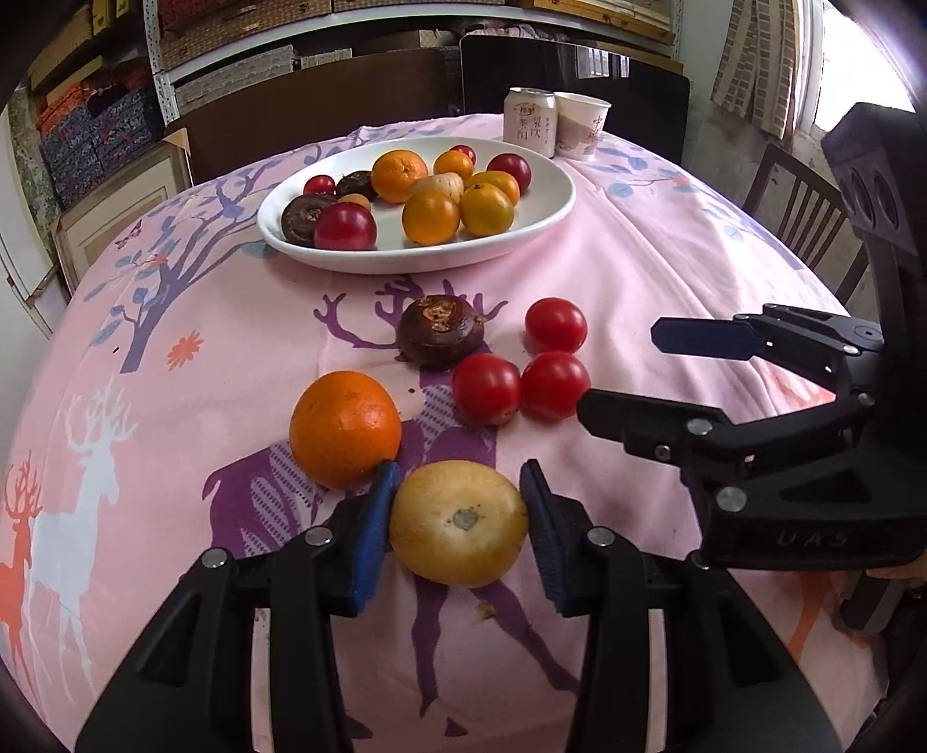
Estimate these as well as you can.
- A hand reaching in from which edge of the photo is less likely to knock the pink cloth at x=667, y=244, left or right?
- left
- From the camera's view, would pushing the paper cup on its right side make it slide toward the orange at x=345, y=429?
- yes
- Pulled directly away from the camera, would the orange at x=345, y=429 lead the way ahead of the paper cup?
- no
- With x increasing toward the image's left edge, which of the dark brown fruit at x=441, y=331 or the paper cup has the smaller x?
- the paper cup
- Suppose a depth sensor read the paper cup as exactly as far away as the yellow fruit at x=458, y=525, and the reading for the yellow fruit at x=458, y=525 was accurate. Was the reading for the paper cup too low or too high?
- too low
